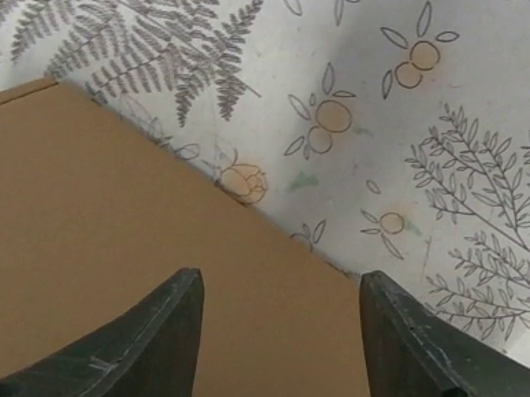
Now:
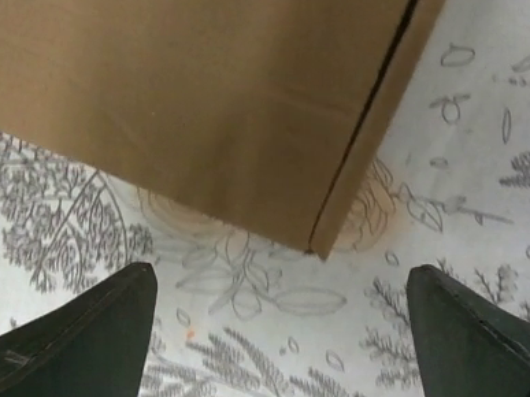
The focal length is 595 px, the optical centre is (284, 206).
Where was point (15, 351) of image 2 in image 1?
on the gripper
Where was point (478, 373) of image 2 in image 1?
on the gripper
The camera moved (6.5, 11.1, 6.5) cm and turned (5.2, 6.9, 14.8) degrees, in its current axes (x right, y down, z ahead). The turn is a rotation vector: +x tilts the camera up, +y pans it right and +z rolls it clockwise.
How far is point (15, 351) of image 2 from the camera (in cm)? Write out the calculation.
Match in image 1: it moves with the camera, so can't triangulate
Depth by eye ≈ 8.9 cm
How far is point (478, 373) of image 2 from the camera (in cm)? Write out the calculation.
Match in image 1: it moves with the camera, so can't triangulate
Depth by eye ≈ 9.8 cm
